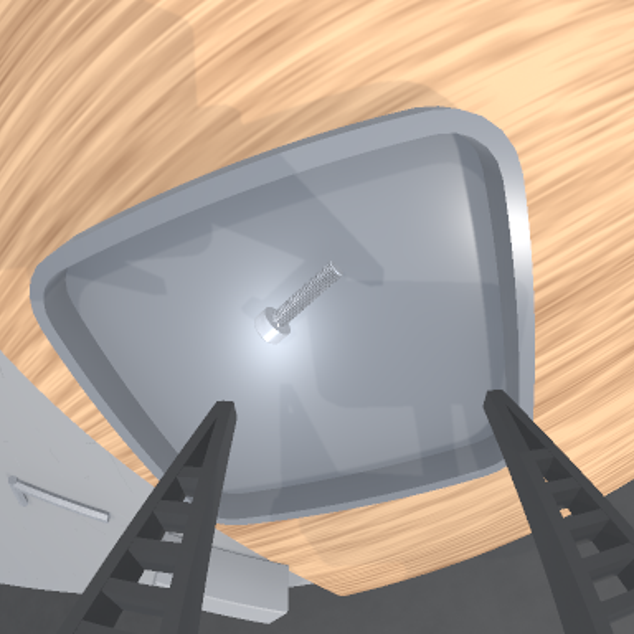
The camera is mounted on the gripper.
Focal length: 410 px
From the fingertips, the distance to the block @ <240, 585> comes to 20.1 cm.
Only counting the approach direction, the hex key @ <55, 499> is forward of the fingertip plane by 4.7 cm.
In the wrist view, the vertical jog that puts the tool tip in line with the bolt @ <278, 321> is 0.4 cm up.
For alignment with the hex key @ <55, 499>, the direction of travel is left.
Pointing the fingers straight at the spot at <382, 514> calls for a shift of 2.1 cm to the right and 13.3 cm down.
